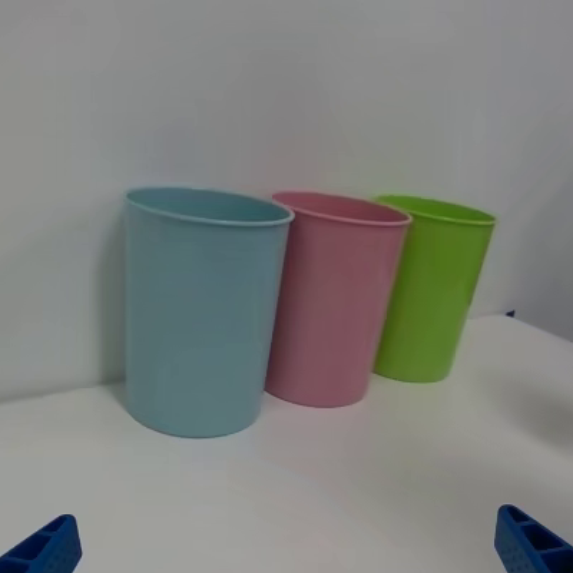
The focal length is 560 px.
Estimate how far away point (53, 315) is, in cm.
55.5
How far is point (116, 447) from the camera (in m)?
0.516
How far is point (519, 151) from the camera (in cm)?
87.8
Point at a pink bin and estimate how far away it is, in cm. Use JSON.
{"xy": [338, 271], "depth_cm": 56.0}
